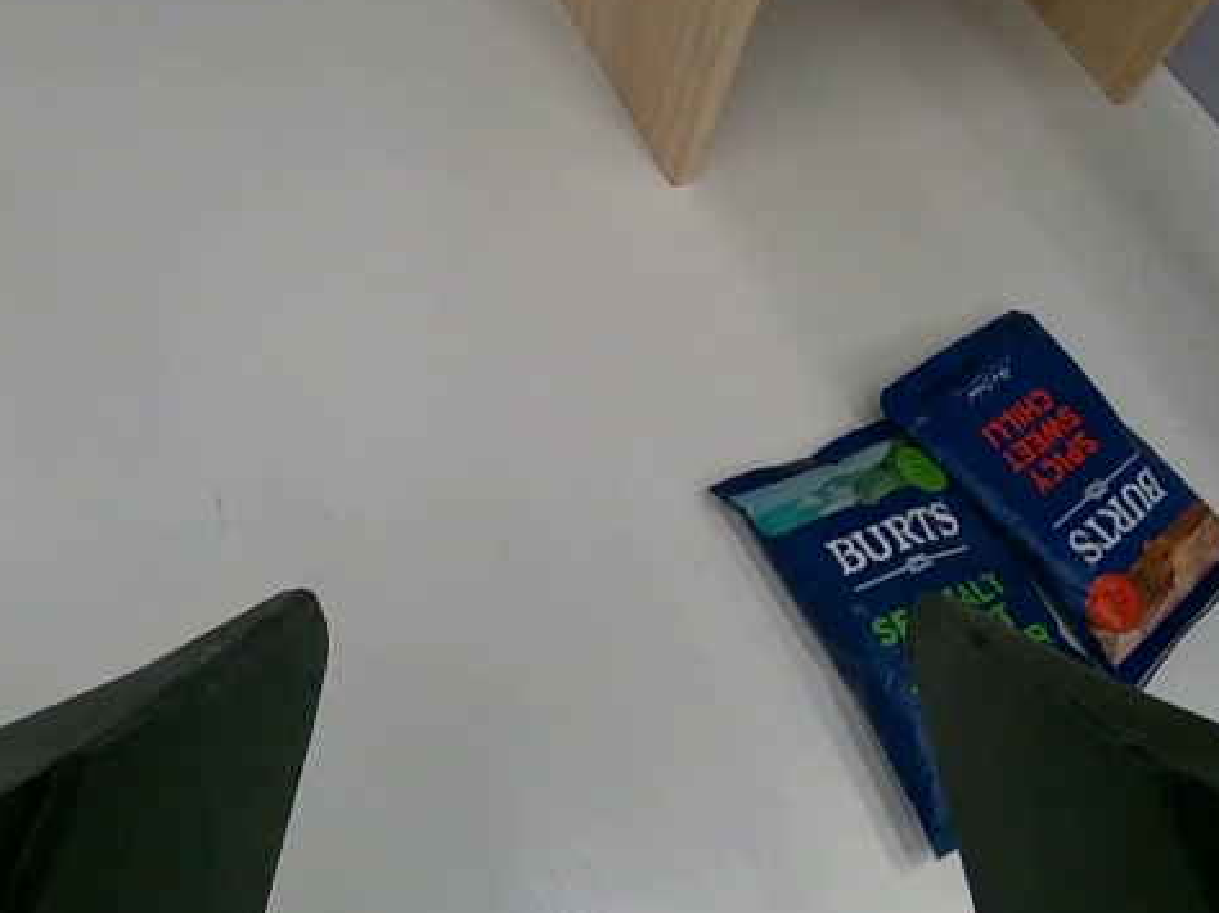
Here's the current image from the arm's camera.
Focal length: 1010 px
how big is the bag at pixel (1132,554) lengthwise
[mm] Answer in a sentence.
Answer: Measured end to end, the bag at pixel (1132,554) is approximately 192 millimetres.
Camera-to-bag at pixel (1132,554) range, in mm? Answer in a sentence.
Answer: Along the camera's viewing axis, the bag at pixel (1132,554) is 514 millimetres out.
